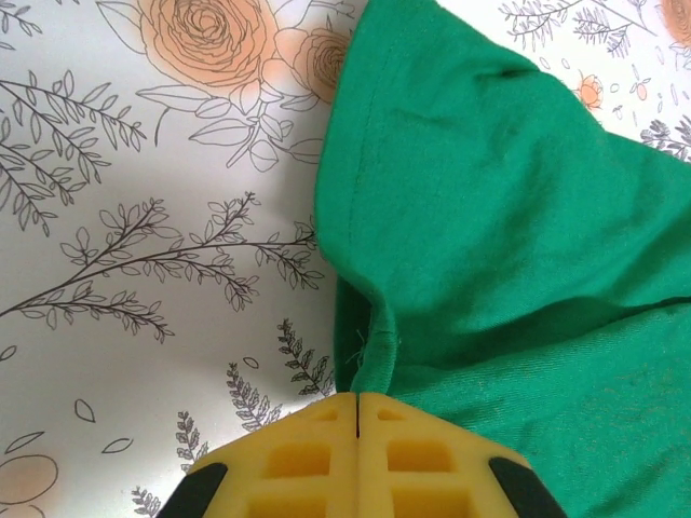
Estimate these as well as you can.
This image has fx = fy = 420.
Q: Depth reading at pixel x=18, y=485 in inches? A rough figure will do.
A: 4
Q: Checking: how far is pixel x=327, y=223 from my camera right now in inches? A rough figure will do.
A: 5
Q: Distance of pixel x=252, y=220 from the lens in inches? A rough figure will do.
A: 5
